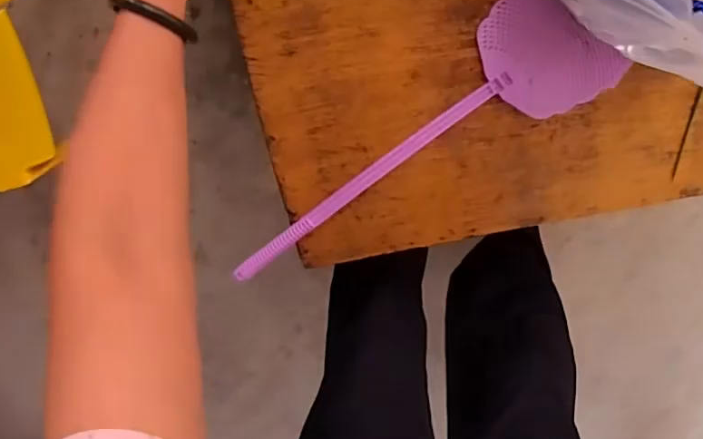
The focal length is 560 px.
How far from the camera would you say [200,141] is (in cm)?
114.5

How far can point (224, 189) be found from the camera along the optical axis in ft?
3.922

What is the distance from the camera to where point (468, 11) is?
1.635ft

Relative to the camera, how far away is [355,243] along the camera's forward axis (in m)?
0.633

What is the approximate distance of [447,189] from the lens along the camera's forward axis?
1.976ft

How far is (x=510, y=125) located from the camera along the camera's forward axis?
22.03 inches

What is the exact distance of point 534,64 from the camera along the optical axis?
0.517 metres
